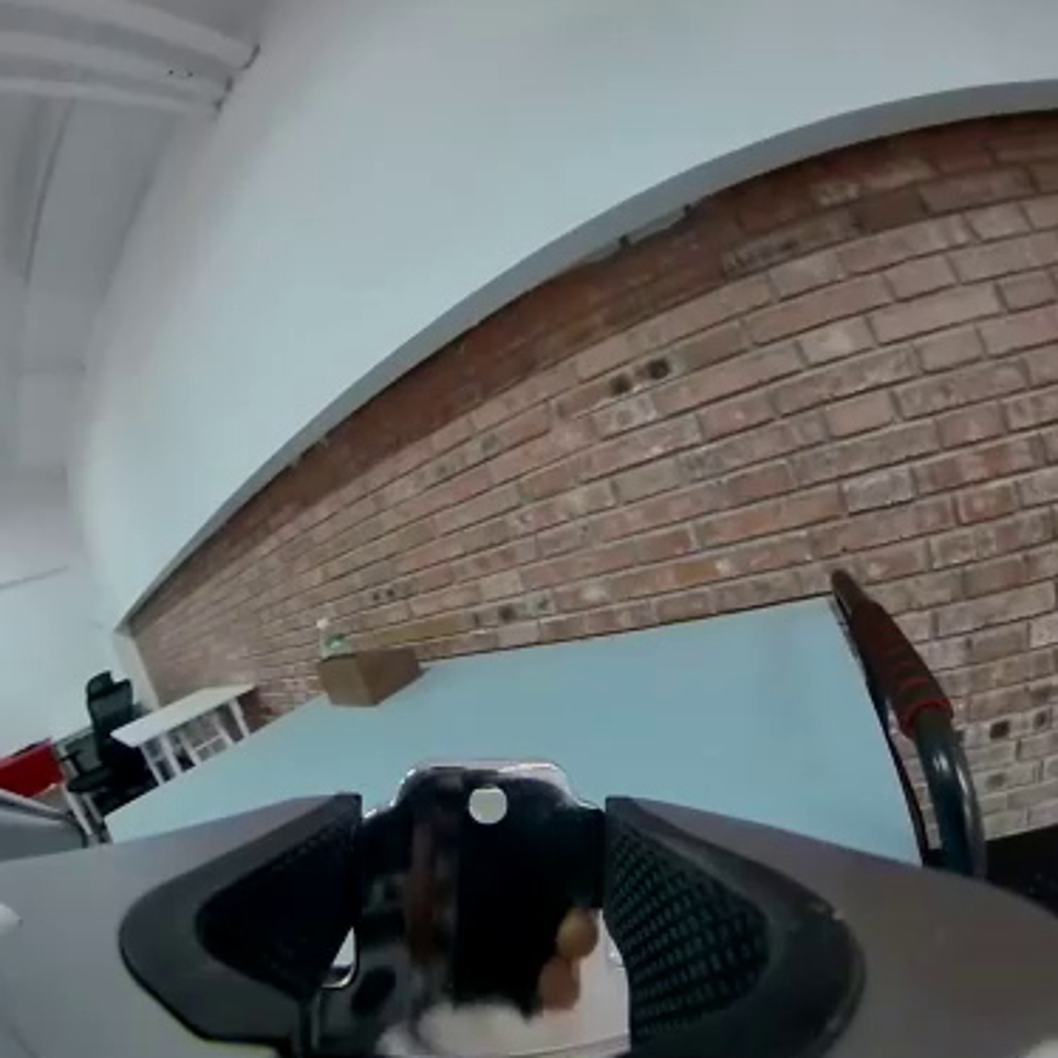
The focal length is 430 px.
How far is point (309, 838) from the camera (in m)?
0.07
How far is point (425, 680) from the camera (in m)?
0.96
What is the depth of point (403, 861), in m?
0.09
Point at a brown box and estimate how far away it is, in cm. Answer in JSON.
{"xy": [357, 680], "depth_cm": 88.6}
